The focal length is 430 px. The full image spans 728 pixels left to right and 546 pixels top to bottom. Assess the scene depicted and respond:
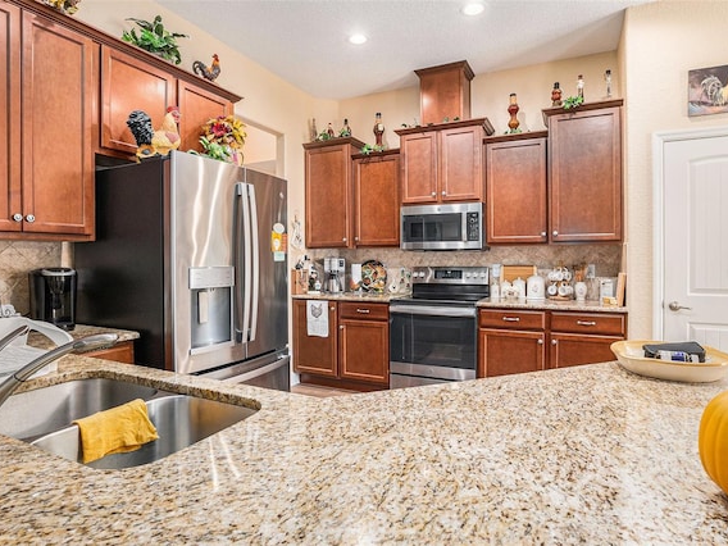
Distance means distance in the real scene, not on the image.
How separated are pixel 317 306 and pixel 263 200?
169 cm

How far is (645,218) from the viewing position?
2.98 m

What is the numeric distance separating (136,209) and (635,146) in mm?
3228

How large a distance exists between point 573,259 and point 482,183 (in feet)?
3.39

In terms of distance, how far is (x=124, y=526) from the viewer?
1.84 feet

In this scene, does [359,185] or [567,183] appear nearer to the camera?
[567,183]

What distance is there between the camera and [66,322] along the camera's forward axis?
7.18 feet

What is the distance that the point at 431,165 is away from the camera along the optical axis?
12.8 feet

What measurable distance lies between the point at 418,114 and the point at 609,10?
1828 mm

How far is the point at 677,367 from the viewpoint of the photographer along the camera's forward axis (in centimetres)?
119

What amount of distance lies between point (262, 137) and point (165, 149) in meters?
3.15

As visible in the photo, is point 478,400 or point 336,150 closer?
point 478,400

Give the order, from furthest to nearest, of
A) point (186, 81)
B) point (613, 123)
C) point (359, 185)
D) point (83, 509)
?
point (359, 185) → point (613, 123) → point (186, 81) → point (83, 509)

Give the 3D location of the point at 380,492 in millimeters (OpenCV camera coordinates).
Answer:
(24, 328, 639)

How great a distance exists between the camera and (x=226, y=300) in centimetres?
244

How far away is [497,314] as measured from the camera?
11.2 ft

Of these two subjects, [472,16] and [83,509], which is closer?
[83,509]

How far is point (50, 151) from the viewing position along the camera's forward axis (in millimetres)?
2052

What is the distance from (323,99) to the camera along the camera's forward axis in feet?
15.7

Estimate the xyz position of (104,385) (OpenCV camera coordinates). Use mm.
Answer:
(-876, 378, 1441)

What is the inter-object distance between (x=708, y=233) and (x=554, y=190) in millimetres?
1054

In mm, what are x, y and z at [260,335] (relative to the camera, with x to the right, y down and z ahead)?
(-643, 387, 2664)

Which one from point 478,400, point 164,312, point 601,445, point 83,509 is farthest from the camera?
point 164,312
